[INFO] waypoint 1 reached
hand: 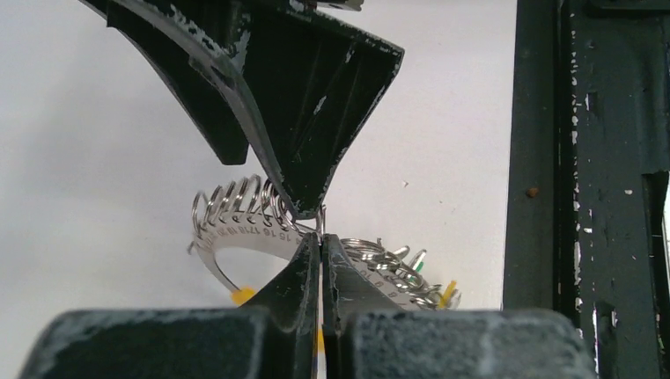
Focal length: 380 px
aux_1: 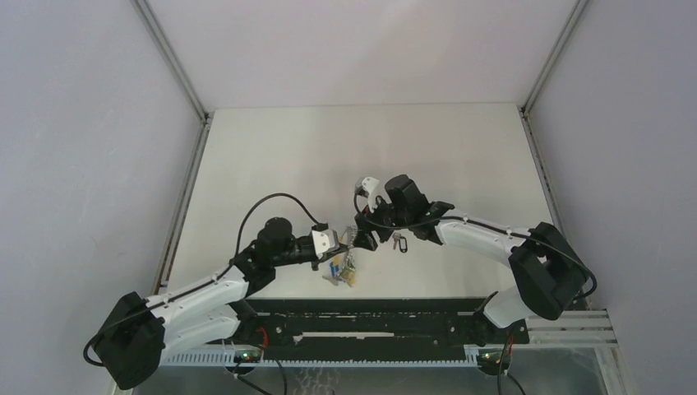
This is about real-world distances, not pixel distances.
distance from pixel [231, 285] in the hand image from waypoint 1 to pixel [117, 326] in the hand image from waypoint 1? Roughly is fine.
around 0.22 metres

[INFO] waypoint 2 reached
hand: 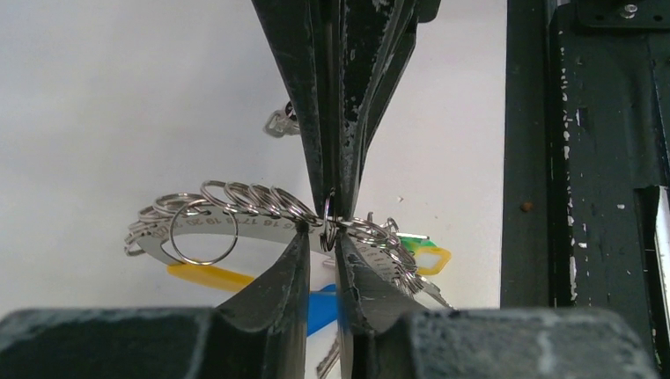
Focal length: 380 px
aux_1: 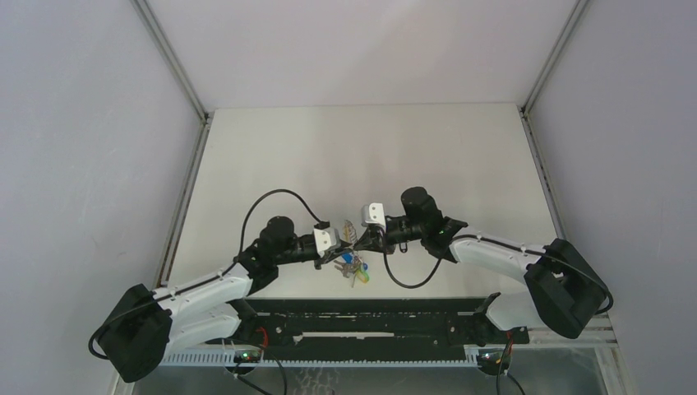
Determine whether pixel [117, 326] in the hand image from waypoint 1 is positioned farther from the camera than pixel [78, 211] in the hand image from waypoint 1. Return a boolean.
false

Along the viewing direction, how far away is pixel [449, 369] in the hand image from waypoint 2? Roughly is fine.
around 0.03 metres

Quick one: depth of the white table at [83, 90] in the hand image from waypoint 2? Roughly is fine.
around 0.37 metres

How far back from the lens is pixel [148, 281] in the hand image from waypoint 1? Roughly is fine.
around 0.27 metres

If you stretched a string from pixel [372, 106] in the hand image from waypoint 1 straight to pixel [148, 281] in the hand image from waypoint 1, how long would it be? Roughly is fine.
around 0.22 metres

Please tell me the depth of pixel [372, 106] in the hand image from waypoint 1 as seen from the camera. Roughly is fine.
around 0.15 metres

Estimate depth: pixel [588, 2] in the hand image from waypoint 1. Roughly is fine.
around 0.31 metres

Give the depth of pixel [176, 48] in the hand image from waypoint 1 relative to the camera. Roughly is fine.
around 0.17 metres

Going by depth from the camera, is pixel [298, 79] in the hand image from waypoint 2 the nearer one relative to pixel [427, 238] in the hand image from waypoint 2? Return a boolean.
true

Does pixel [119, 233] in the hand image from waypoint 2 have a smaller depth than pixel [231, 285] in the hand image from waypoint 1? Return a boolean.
false

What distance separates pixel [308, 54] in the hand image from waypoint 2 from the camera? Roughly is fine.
around 0.11 metres

